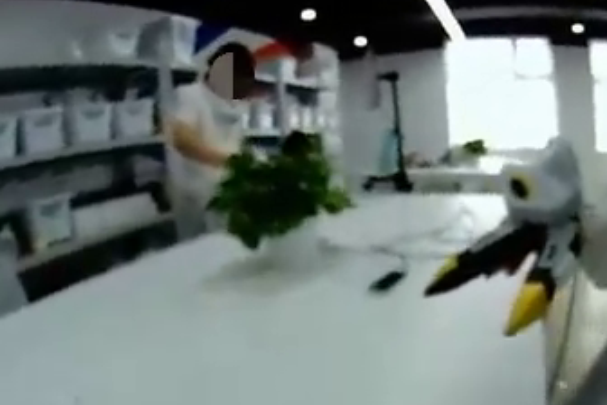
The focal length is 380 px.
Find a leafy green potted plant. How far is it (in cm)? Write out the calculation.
Location: (279, 192)
Endpoints: (228, 229), (330, 176)
Size in pixels = √((330 - 228)² + (229 - 176)²) = 115 px
Real size ≈ 28.5 cm
Depth = focal length · real size / size in pixels = 380 · 28.5 / 115 = 94.2 cm
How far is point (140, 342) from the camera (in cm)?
63.2
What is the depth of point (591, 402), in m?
0.314
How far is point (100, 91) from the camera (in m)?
2.287
